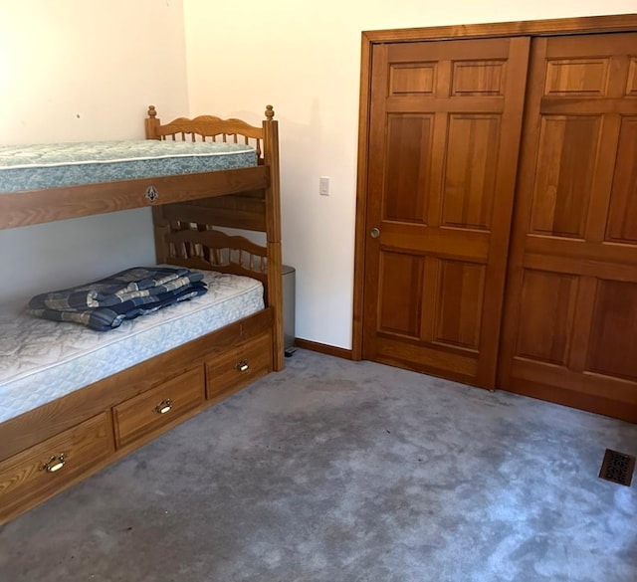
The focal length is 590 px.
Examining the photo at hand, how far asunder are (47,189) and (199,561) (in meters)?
1.40

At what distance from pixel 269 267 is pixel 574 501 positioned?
1.88m

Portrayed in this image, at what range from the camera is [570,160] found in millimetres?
2812

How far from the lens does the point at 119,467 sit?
253 cm

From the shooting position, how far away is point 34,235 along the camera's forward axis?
2.94m

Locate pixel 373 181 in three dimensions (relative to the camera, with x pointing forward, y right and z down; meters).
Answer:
(3.32, 0.31, -0.62)

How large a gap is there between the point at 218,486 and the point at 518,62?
236 cm

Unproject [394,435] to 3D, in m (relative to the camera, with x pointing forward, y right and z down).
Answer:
(2.82, 0.37, 0.69)

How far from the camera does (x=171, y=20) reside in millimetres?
3566

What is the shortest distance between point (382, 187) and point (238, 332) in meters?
1.14

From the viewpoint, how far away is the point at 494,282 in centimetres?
311

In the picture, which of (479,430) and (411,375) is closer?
(479,430)

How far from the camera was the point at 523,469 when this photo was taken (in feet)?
8.36

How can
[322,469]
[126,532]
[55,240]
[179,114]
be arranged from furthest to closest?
[179,114]
[55,240]
[322,469]
[126,532]

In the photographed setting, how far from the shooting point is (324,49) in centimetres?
327

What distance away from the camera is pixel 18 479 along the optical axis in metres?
2.17

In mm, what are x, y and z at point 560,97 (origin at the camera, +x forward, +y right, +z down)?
(2764, 1143, -915)

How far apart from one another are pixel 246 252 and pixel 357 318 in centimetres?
80

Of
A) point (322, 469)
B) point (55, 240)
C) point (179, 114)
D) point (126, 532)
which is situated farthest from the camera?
point (179, 114)

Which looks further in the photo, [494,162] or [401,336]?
[401,336]

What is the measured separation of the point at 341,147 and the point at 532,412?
178cm

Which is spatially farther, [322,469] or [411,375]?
[411,375]

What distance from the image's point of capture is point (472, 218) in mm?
3105
